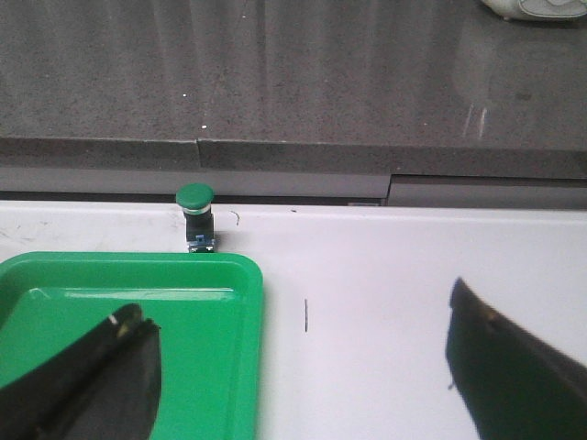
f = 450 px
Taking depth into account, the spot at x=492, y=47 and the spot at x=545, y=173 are 30.6 centimeters apart.
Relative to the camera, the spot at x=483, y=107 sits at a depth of 57.4 centimeters.
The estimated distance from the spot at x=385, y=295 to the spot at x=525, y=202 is 24.3 centimeters.
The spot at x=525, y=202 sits 56.6 centimeters from the camera.
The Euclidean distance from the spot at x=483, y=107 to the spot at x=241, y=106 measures 30.5 centimeters.
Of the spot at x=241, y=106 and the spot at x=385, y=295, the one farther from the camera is the spot at x=241, y=106.
